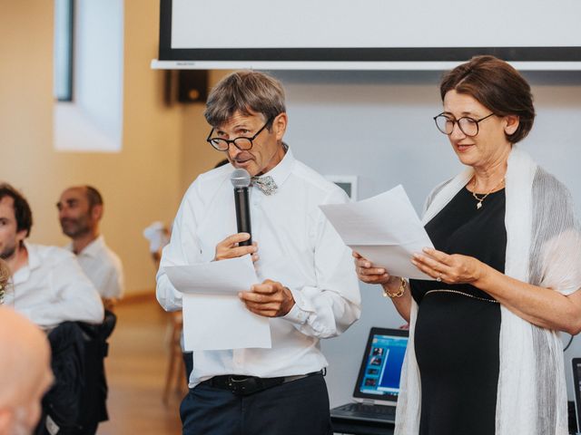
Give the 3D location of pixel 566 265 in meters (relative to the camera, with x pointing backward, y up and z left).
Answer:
(-2.46, -0.13, -0.72)

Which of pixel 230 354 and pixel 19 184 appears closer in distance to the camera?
pixel 230 354

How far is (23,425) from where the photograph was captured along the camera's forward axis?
127cm

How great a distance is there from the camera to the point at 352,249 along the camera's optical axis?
8.37 ft

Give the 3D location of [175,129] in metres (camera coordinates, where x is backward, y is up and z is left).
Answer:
(-13.77, 1.28, 1.66)

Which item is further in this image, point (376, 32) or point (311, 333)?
point (376, 32)

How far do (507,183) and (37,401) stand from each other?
5.26 feet

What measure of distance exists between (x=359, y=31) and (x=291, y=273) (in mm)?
1413

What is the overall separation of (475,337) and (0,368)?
5.20 ft

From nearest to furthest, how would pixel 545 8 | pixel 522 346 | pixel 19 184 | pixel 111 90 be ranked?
pixel 522 346, pixel 545 8, pixel 19 184, pixel 111 90

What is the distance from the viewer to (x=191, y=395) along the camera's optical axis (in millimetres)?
2773

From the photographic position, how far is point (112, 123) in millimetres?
12438

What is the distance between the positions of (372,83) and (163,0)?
0.95 meters

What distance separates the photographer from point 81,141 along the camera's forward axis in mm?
11812

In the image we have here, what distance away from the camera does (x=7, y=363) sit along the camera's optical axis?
1.23 m

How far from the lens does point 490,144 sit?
101 inches

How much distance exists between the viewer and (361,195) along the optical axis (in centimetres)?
387

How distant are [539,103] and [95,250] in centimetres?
350

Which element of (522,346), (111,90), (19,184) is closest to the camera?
(522,346)

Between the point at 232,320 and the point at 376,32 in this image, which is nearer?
the point at 232,320

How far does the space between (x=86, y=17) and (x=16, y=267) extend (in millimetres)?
7734

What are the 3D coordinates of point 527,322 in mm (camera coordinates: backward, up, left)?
(-2465, -272, -616)

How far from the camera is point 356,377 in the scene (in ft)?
12.7
